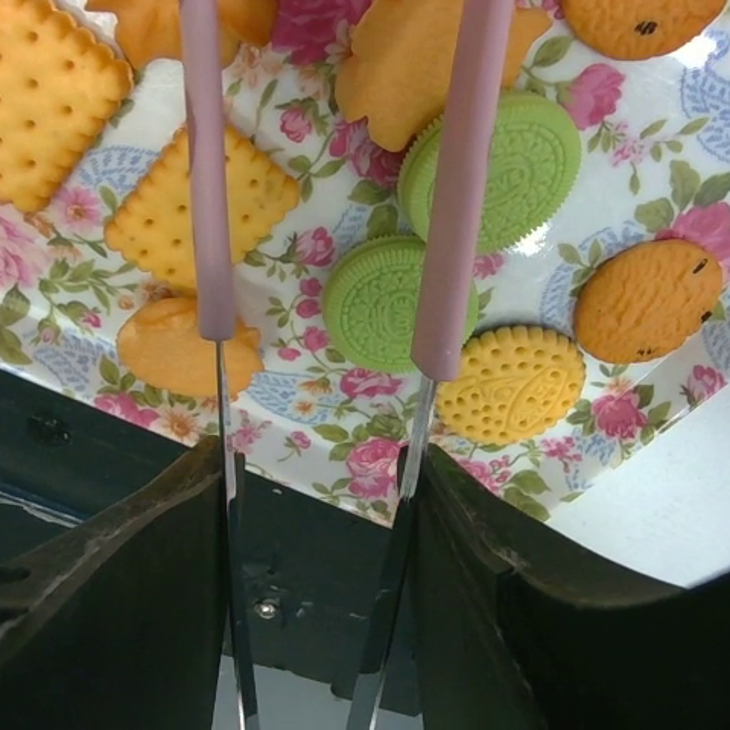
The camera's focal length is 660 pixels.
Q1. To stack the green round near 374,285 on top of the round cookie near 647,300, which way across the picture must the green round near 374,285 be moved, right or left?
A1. right

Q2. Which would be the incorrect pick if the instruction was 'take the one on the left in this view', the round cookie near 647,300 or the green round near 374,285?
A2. the round cookie

